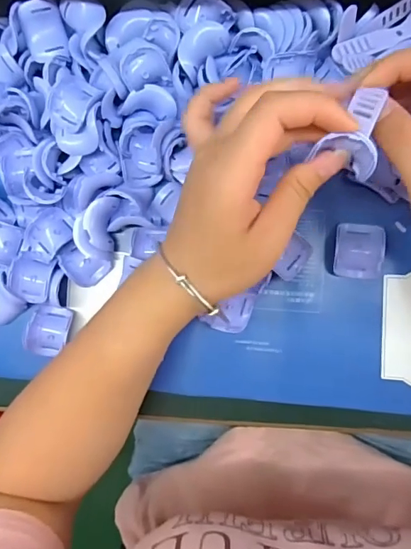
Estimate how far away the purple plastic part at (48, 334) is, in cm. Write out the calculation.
Edge pixels: (54, 305), (41, 356)
Actual size ≈ 3.9 cm
Size in pixels = √((54 - 41)² + (356 - 305)²) = 53 px
Focal length ≈ 450 px
Depth = focal length · actual size / size in pixels = 450 · 3.9 / 53 = 33.1 cm
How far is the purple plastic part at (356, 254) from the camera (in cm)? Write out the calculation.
Edge pixels: (359, 224), (359, 279)
Actual size ≈ 3.7 cm
Size in pixels = 279 - 224 = 55 px
Depth = focal length · actual size / size in pixels = 450 · 3.7 / 55 = 30.3 cm
